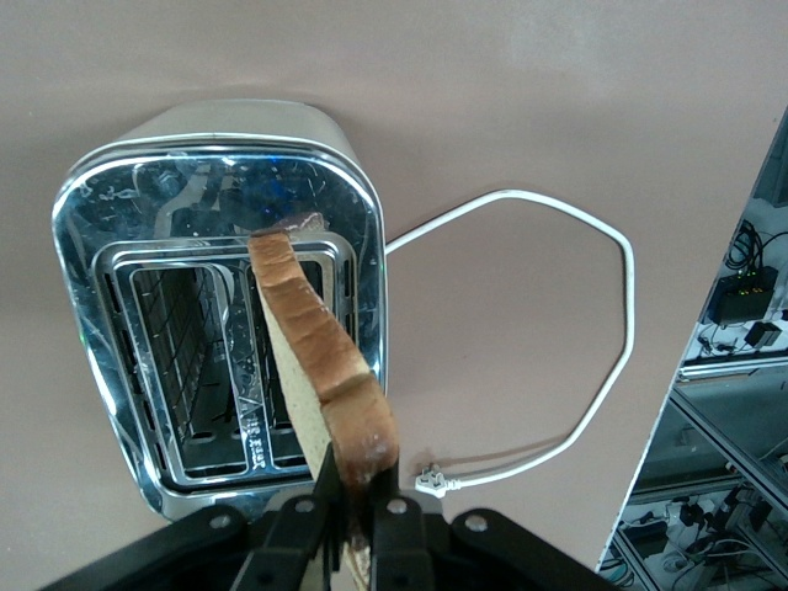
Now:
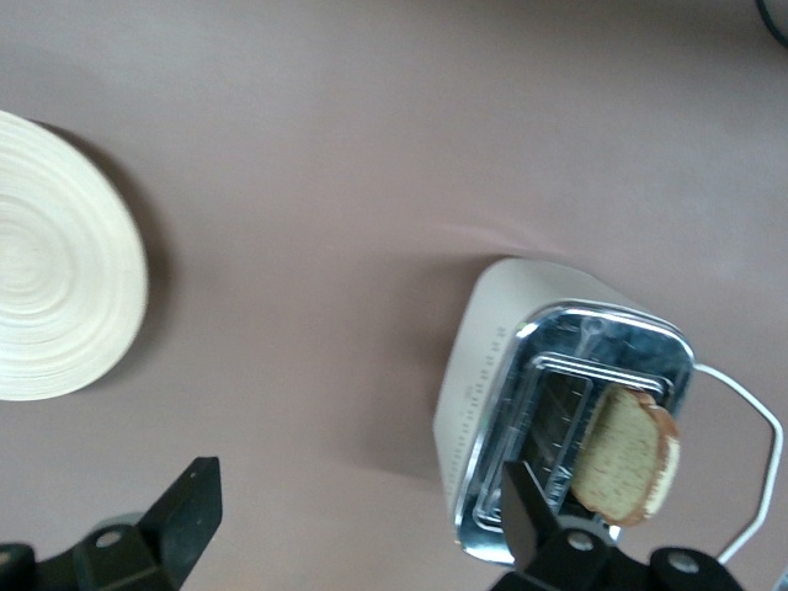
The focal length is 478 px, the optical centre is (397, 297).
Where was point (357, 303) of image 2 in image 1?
[3, 232]
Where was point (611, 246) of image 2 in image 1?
[327, 53]
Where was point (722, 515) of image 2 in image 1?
[586, 356]
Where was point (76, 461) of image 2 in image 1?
out of view
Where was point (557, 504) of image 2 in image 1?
[262, 443]
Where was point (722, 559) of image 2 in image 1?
[597, 399]
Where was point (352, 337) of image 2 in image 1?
[26, 279]
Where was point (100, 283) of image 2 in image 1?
out of view
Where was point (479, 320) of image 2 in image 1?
hidden
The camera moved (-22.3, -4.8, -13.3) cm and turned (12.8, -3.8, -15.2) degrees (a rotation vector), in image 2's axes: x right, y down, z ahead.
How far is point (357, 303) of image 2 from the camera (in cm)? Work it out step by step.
Same point in image 1: (3, 232)
Lens distortion: small
Without the rotation = (3, 232) rotated by (-12.8, 3.8, 15.2) degrees = (77, 249)
Shift in x = 77 − 357 = -280 px
Pixels from centre = 77 − 397 = -320 px
Depth = (focal length × move right − pixels from centre × move ahead) ÷ shift = (478 × (-22.3) − (-320) × (-13.3)) ÷ (-280) = (-10659.4 − 4256) ÷ (-280) = -14915.4 ÷ (-280) = 53.3 cm
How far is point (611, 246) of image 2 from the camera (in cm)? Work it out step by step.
Same point in image 1: (327, 53)
Lens distortion: small
Without the rotation = (327, 53) rotated by (-12.8, 3.8, 15.2) degrees = (411, 171)
Shift in x = 411 − 611 = -200 px
Pixels from centre = 411 − 397 = 14 px
Depth = (focal length × move right − pixels from centre × move ahead) ÷ shift = (478 × (-22.3) − 14 × (-13.3)) ÷ (-200) = (-10659.4 − (-186.2)) ÷ (-200) = -10473.2 ÷ (-200) = 52.4 cm
